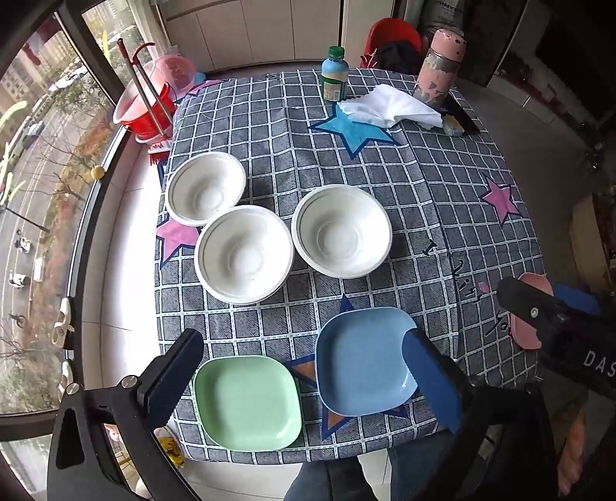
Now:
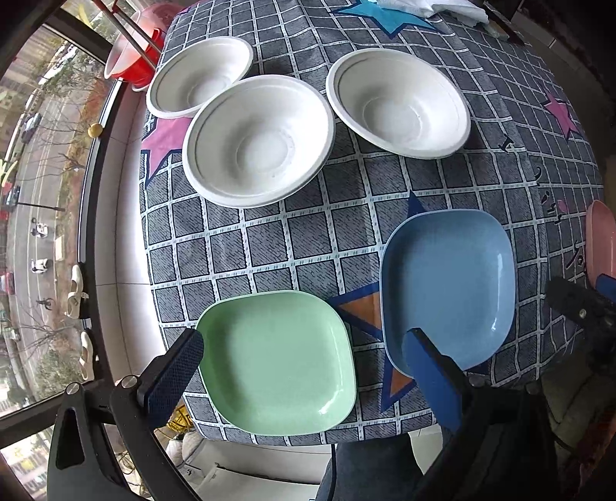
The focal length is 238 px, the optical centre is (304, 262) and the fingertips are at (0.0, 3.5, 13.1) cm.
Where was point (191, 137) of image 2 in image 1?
[200, 246]
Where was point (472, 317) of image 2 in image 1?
[387, 377]
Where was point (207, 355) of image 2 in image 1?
[201, 393]
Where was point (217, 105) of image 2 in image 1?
[218, 224]
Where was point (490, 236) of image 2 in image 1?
[399, 324]
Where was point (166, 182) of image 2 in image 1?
[177, 269]
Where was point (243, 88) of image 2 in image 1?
[236, 213]
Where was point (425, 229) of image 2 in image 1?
[350, 321]
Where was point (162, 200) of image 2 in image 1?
[174, 282]
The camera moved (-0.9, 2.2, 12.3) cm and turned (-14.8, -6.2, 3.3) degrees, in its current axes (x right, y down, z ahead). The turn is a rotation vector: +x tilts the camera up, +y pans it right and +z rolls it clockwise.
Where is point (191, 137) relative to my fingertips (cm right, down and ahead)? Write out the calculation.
Match in image 1: (200, 246)
Lens distortion: too large to triangulate
Estimated depth ≈ 18.2 cm
Right of the camera ≈ -10.6 cm
Down from the camera ≈ -11.7 cm
Offset = (right, down, depth) − fingertips = (-10.6, -11.7, 18.2) − (0.0, 3.5, 13.1) = (-10.6, -15.2, 5.1) cm
Between the fingers? no
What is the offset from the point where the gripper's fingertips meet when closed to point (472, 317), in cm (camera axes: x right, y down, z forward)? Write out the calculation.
Match in image 1: (387, 377)
Lens distortion: too large to triangulate
Estimated depth ≈ 18.7 cm
Right of the camera ≈ 16.7 cm
Down from the camera ≈ 5.4 cm
Offset = (right, down, depth) − fingertips = (16.7, 5.4, 18.7) − (0.0, 3.5, 13.1) = (16.7, 1.9, 5.6) cm
Between the fingers? no
